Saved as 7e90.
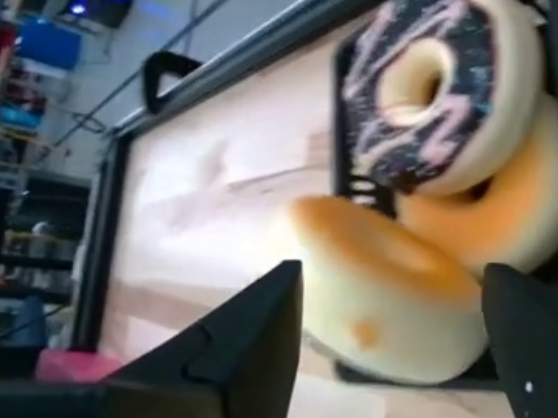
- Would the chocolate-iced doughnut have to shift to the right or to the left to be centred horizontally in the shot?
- left
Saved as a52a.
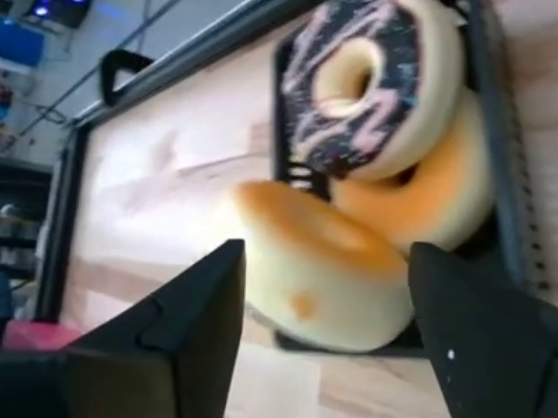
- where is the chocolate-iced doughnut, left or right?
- right
